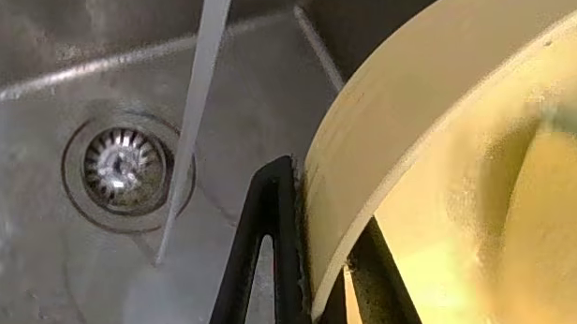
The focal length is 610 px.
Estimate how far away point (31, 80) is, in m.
0.540
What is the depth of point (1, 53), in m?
0.492
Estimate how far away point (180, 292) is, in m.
0.523
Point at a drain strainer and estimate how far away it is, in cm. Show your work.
Pixel: (117, 158)
Edge pixels: (109, 230), (124, 112)
Size in pixels = sqrt((124 - 109)^2 + (230 - 112)^2) = 119 px
Physical size ≈ 11.1 cm
Distance = focal length * physical size / size in pixels = 610 * 11.1 / 119 = 56.9 cm
